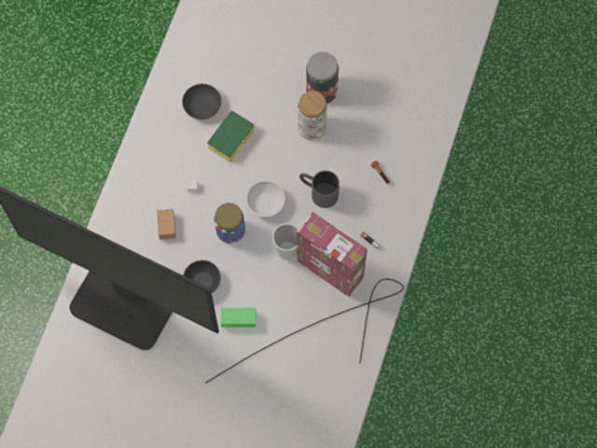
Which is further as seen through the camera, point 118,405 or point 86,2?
point 86,2

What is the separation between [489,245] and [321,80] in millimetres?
1057

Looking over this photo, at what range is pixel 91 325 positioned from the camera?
316.2cm

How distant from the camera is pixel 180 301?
2913mm

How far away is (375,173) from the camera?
3.296 m

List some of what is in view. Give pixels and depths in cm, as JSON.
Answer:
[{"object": "box", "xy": [330, 254], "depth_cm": 301.0}, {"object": "bowl", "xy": [201, 101], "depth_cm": 335.8}]

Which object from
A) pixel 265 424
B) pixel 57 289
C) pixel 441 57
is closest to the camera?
pixel 265 424

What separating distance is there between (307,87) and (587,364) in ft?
4.118

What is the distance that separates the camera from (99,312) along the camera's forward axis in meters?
3.169

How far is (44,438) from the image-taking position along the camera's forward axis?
307.9 centimetres

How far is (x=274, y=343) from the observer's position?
314.9 cm

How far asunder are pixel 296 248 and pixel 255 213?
15.2cm

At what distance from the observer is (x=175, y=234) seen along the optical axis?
10.627 feet

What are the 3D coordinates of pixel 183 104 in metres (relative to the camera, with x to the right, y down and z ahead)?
(-0.277, -0.288, 3.329)

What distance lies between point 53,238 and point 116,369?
366mm

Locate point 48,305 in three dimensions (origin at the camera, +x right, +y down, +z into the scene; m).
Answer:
(-0.725, 0.236, 4.013)

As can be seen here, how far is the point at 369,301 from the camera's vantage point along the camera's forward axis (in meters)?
3.183

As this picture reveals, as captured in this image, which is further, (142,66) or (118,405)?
(142,66)
